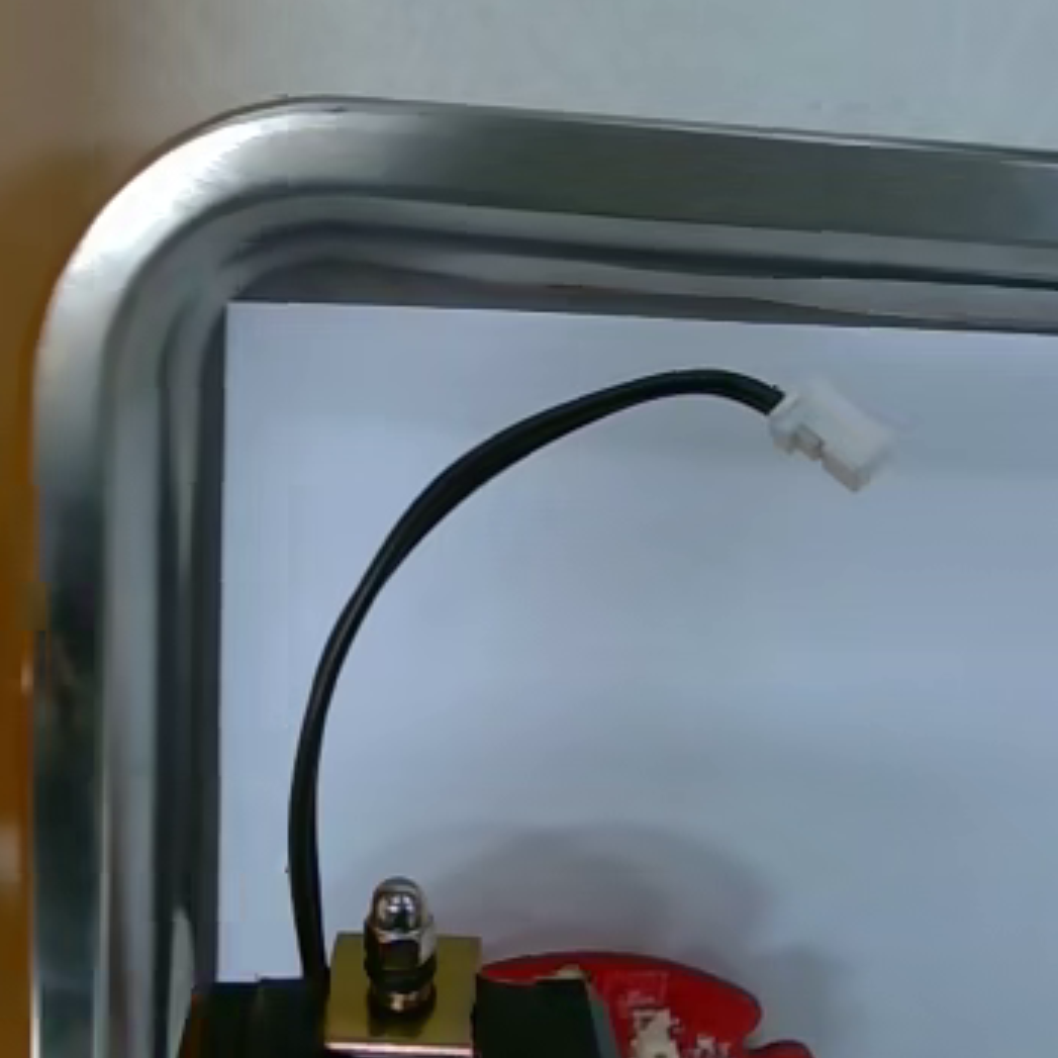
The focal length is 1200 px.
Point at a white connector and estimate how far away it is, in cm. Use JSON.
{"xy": [844, 441], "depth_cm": 19.0}
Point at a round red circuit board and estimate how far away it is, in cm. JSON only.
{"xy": [683, 1047], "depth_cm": 19.8}
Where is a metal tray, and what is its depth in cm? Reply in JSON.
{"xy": [128, 386], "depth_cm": 15.6}
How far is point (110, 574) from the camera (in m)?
0.159
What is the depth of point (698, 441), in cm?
18.8
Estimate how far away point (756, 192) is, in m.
0.153
